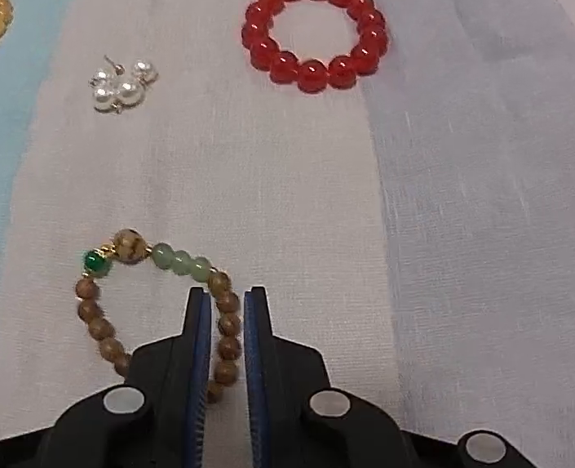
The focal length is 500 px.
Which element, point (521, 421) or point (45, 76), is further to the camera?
point (45, 76)

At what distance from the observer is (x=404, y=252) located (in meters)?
0.184

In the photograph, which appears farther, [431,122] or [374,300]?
[431,122]

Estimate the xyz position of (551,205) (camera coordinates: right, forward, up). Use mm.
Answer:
(113, 194, 10)

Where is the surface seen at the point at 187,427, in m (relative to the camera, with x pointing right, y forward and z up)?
(-0.015, 0.076, -0.032)

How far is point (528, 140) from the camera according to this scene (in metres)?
0.207

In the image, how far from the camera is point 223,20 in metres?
0.233

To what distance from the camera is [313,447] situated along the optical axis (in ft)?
0.243

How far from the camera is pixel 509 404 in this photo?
162mm

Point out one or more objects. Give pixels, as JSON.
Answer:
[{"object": "red bead bracelet", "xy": [315, 43]}, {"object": "wooden bead bracelet", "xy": [154, 295]}]

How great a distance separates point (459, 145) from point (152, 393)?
0.552 feet

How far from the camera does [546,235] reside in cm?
18.8

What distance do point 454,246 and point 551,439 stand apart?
0.277 feet

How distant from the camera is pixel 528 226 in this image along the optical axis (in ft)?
0.623

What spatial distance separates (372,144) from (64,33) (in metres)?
0.167

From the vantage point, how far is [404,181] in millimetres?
197

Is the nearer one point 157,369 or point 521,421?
point 157,369

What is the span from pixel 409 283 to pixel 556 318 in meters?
0.063
